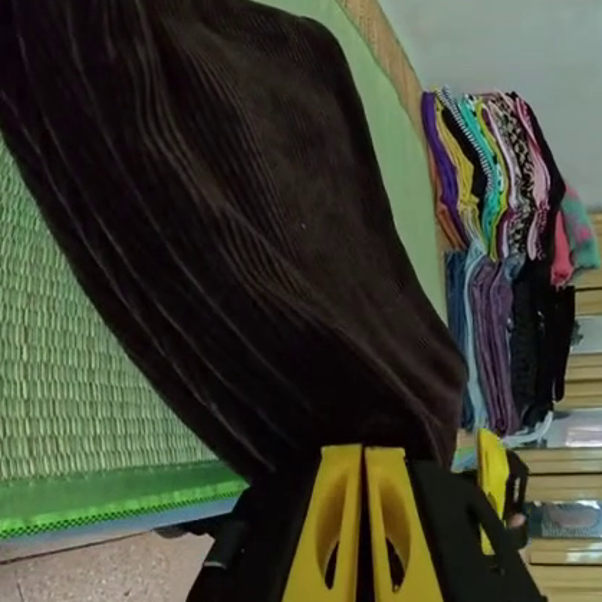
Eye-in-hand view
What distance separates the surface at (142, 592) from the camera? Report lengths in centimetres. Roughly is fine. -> Approximately 74 cm.
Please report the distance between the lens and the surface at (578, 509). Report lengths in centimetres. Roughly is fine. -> It's roughly 125 cm from the lens.
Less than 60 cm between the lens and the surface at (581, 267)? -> no
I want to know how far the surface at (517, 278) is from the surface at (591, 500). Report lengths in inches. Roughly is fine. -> Looks like 39 in.
